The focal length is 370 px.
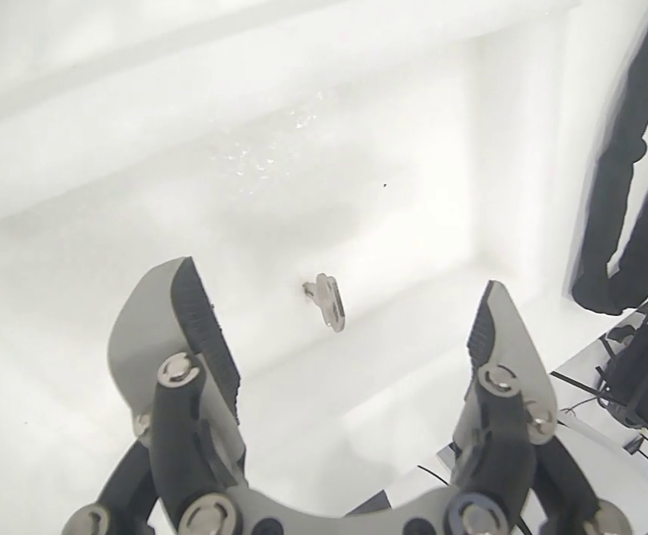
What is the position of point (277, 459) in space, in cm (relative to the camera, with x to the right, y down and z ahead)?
(-3.4, 14.0, 26.3)

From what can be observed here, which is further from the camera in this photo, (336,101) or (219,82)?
(336,101)

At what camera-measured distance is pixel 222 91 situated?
108mm

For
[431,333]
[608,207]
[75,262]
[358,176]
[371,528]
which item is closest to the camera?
[371,528]

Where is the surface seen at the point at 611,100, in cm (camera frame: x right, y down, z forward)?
(18.5, -10.8, 21.8)

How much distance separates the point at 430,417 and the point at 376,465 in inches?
2.61

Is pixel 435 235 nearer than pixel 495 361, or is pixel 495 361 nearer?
pixel 495 361

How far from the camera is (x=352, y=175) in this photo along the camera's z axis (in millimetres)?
163

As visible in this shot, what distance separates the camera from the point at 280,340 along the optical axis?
0.617 ft

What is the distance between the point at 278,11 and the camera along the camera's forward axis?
13.1 cm

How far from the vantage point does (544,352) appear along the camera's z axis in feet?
1.129

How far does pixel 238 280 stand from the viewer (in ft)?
0.548

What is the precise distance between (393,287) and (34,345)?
16.7 centimetres

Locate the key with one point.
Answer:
(331,306)

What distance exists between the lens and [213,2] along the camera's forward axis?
12.3 centimetres

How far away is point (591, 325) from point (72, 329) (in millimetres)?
434

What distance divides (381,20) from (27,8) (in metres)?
0.106

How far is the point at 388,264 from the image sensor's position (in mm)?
193
